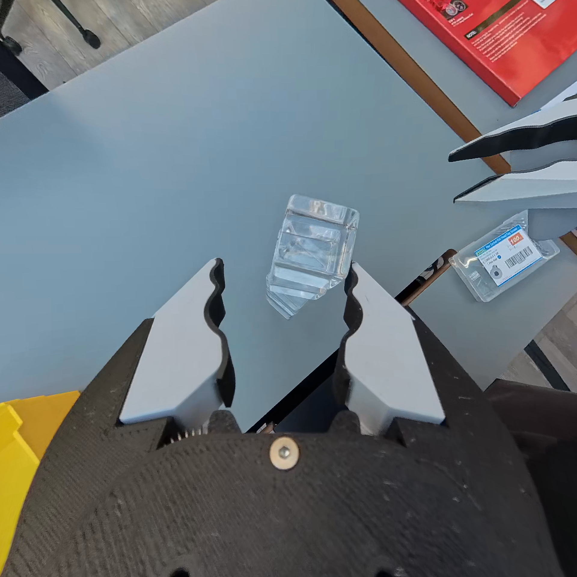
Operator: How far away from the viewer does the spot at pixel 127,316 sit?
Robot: 0.327 metres
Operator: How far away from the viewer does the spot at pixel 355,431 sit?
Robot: 0.057 metres
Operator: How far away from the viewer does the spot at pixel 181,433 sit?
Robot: 0.062 metres
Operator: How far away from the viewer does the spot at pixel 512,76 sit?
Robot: 0.394 metres
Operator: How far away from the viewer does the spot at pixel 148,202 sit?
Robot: 0.355 metres
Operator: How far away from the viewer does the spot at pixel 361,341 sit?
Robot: 0.082 metres
